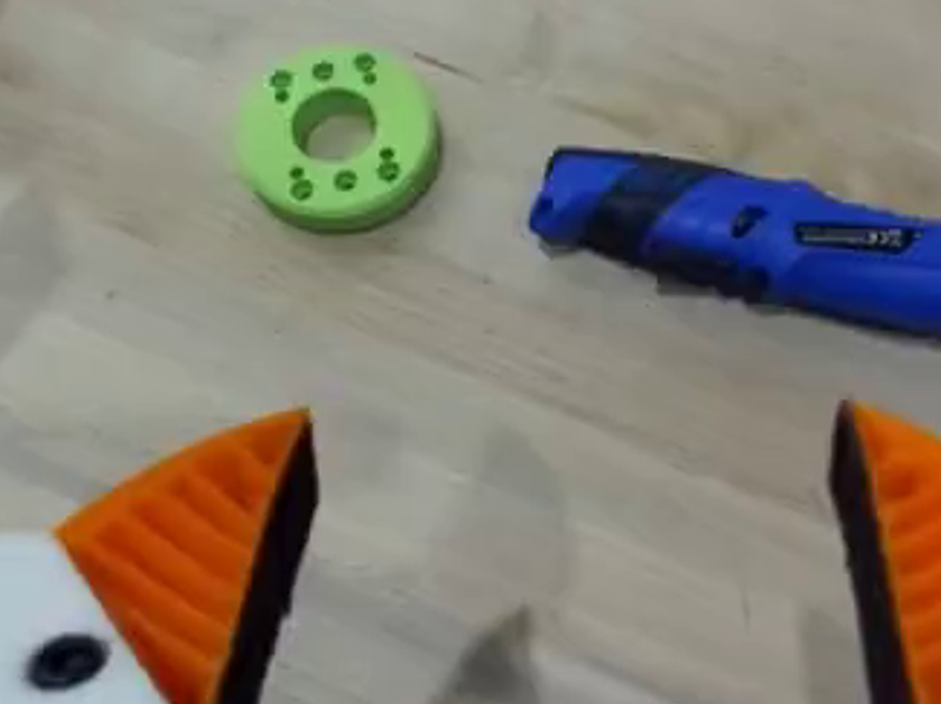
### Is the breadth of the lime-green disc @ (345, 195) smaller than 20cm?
Yes

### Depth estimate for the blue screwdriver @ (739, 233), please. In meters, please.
0.431m

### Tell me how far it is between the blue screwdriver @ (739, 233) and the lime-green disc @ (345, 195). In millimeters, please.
169mm

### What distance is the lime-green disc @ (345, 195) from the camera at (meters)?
0.459m

